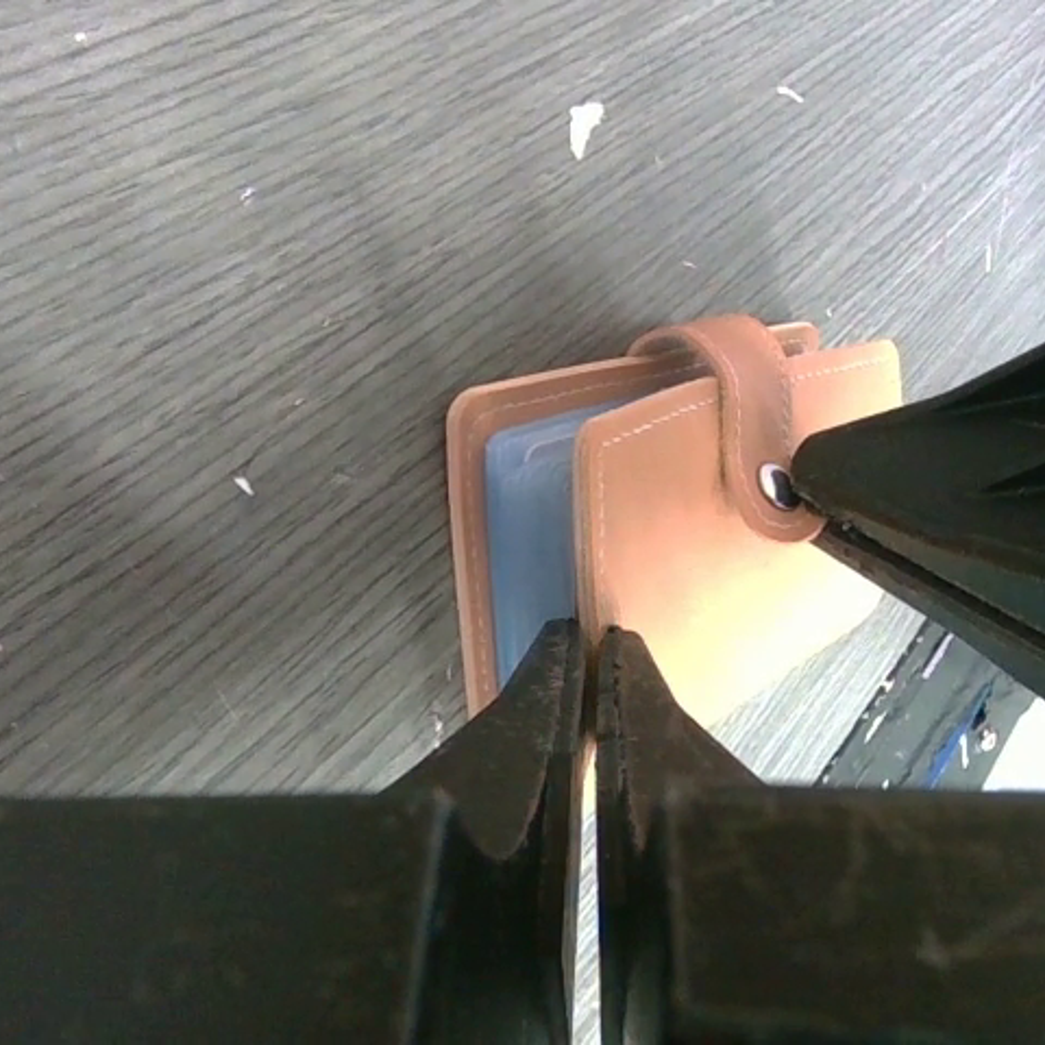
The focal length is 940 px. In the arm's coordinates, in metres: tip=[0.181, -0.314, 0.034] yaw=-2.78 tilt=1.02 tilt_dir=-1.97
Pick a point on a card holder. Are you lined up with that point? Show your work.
Card holder: pixel (617, 521)
Going straight down, the gripper lands at: (584, 641)
Offset right in the picture ~ -0.002 m
Offset up in the picture ~ 0.021 m
Picture right, in the arm's axes = (cos(yaw), sin(yaw)) = (cos(-2.78), sin(-2.78)) = (-0.935, -0.354)
Picture up, in the arm's axes = (-sin(yaw), cos(yaw)) = (0.354, -0.935)
Move = offset right * picture right + offset up * picture up = -0.002 * (-0.935, -0.354) + 0.021 * (0.354, -0.935) = (0.009, -0.019) m
Target = tip + move = (0.181, -0.314) + (0.009, -0.019) = (0.190, -0.333) m
Length of the move = sqrt(0.009**2 + (-0.019)**2) = 0.021 m
Lined up (within 0.02 m)? 0.021 >= 0.02, so no
